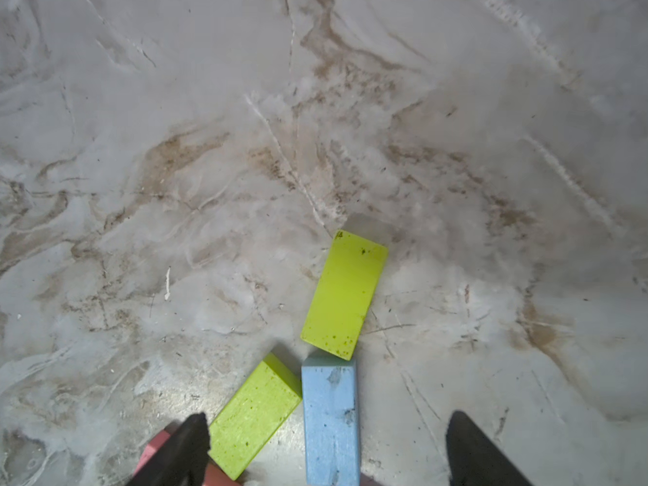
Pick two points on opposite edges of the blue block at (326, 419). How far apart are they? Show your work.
Actual size: about 3.0 cm
Opposite edges: (304, 420), (358, 418)
Size in the image = sqrt((358 - 304)^2 + (420 - 418)^2) = 54 px
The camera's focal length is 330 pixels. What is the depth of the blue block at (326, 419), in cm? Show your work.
Distance from the camera = focal length * actual size / size in the image = 330 * 3.0 / 54 = 18.3 cm
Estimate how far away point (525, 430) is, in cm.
17.5
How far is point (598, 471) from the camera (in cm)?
17.0
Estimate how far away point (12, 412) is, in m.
0.221
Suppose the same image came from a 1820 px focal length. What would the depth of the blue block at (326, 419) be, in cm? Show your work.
Distance from the camera = focal length * actual size / size in the image = 1820 * 3.0 / 54 = 101.1 cm
